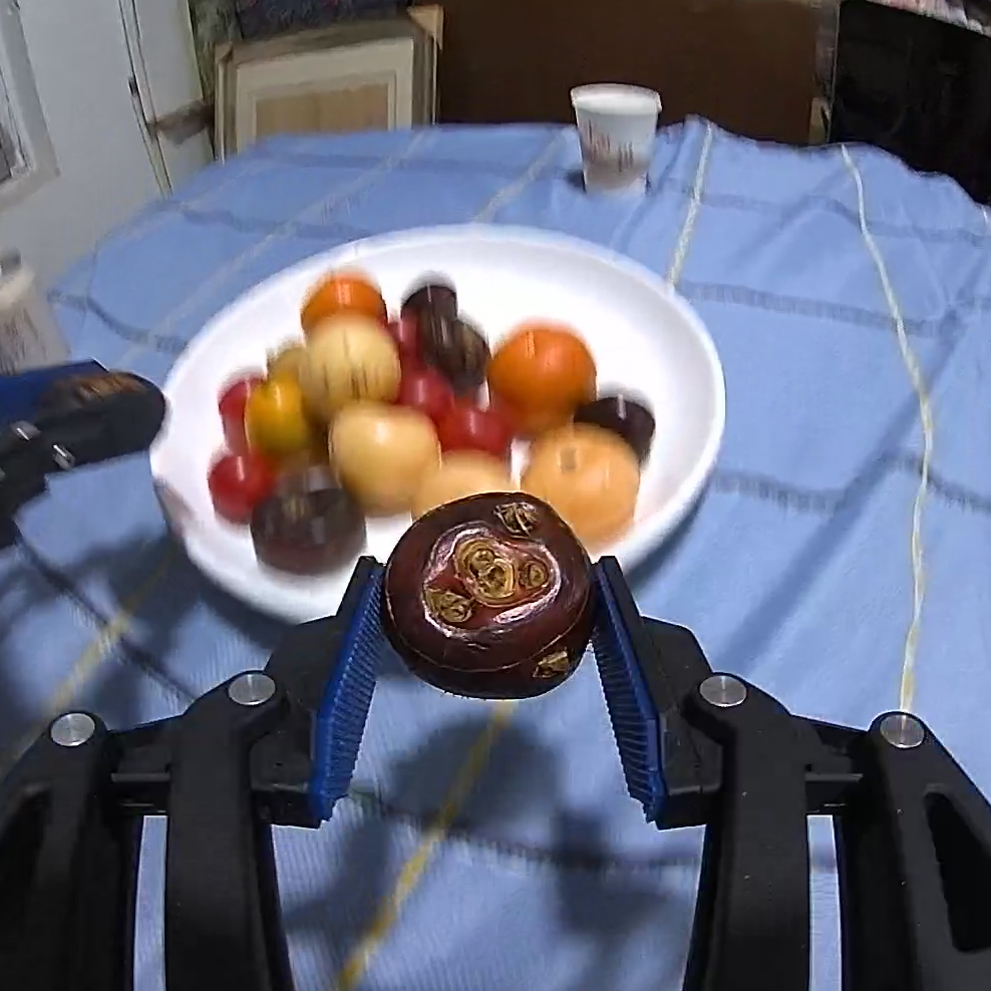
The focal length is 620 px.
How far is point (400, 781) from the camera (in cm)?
16.9
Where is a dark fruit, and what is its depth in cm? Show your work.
Position in the image: (483, 610)
Endpoints: (384, 595), (589, 595)
Span in pixels = 589 - 384 = 205 px
Actual span ≈ 3.8 cm
Depth = focal length · actual span / span in pixels = 620 · 3.8 / 205 = 11.5 cm
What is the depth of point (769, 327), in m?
0.335
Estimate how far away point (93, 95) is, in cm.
110.4
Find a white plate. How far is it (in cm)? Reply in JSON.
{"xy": [645, 334], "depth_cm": 29.5}
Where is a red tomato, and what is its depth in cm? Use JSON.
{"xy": [244, 478], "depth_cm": 22.8}
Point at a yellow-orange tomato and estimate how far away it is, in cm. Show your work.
Position in the image: (539, 374)
Endpoints: (503, 409), (581, 339)
Span in pixels = √((581 - 503)² + (409 - 339)²) = 105 px
Actual span ≈ 4.3 cm
Depth = focal length · actual span / span in pixels = 620 · 4.3 / 105 = 25.4 cm
